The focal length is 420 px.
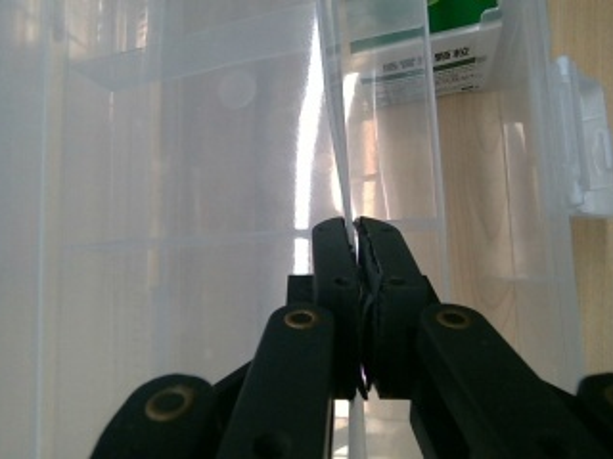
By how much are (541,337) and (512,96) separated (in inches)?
5.96

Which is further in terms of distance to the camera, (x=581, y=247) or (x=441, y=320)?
(x=581, y=247)

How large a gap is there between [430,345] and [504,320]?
21.9 cm

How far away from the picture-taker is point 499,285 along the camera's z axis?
259mm

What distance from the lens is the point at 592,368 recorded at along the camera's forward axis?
0.240 meters

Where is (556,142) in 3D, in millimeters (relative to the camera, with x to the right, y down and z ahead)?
(104, -36, 172)

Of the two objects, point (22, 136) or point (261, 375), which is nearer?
point (261, 375)

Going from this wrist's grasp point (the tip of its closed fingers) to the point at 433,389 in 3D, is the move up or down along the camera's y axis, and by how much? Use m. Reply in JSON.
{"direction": "down", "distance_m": 0.021}

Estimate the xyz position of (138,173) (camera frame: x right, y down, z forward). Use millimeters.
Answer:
(-85, -29, 210)

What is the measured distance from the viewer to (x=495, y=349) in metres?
0.064

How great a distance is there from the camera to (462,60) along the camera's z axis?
0.759 ft

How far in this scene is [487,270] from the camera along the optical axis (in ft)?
0.859

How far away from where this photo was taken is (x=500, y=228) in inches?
10.29

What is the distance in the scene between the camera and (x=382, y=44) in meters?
0.216

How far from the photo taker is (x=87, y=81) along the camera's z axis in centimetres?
22.0

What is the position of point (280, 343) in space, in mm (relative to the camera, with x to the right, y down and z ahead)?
(-4, 18, 67)

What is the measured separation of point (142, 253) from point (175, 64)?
3.77 inches

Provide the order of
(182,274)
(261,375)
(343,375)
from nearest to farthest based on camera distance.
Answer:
(261,375) < (343,375) < (182,274)

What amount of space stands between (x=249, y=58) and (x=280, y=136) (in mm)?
41

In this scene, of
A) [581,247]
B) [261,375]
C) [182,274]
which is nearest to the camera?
[261,375]

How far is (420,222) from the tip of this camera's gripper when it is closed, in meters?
0.167

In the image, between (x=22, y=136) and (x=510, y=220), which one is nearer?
(x=22, y=136)

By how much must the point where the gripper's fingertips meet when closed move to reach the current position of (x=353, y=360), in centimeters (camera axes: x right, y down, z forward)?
(-0.2, 1.9, -3.2)

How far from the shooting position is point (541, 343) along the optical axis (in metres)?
0.243

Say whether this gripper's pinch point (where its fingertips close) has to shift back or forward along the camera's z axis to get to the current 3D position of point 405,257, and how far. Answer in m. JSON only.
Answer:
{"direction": "back", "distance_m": 0.023}

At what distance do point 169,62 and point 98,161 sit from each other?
6.5cm
